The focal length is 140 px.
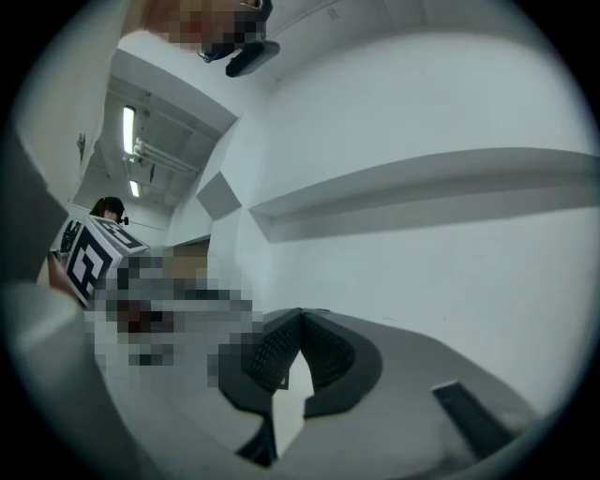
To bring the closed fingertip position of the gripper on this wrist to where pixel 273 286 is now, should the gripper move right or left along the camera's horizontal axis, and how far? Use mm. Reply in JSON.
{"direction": "left", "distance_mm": 123}

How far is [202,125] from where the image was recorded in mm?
1491

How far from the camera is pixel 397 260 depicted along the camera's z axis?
0.37 m

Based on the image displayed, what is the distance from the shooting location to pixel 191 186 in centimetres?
218.9

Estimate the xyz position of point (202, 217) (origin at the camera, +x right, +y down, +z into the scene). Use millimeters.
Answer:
(-942, -206, 1198)

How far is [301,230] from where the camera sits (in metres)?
0.60

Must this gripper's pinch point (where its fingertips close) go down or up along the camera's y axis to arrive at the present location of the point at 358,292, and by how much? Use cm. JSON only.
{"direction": "down", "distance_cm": 11.9}

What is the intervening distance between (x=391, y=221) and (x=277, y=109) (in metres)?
1.00

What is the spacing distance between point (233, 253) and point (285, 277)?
252 mm

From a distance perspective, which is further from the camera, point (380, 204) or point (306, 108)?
point (306, 108)

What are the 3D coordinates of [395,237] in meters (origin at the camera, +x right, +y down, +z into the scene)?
(0.287, -0.005, 0.385)

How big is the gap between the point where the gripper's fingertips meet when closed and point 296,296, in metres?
0.48

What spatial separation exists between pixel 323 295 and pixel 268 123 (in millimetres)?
1033

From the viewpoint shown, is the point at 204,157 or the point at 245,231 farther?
the point at 204,157

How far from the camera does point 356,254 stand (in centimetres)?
44.8

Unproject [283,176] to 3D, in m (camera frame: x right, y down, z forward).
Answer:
(-0.067, -0.244, 0.522)

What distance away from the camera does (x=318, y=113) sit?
494 mm

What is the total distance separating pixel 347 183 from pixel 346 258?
24.6 cm

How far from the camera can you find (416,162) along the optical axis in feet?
0.92

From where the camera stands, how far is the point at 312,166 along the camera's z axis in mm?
440

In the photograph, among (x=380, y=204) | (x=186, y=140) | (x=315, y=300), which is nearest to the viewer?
(x=380, y=204)

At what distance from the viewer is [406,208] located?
0.38 metres

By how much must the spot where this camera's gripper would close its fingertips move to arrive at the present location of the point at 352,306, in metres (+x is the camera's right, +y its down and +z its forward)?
(0.176, 0.164, 0.314)

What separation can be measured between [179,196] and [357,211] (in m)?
4.62

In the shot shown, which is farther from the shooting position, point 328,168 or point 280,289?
point 280,289

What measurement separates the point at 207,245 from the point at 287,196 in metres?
1.20

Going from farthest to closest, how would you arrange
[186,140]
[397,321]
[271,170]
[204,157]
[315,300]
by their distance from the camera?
[204,157]
[186,140]
[271,170]
[315,300]
[397,321]
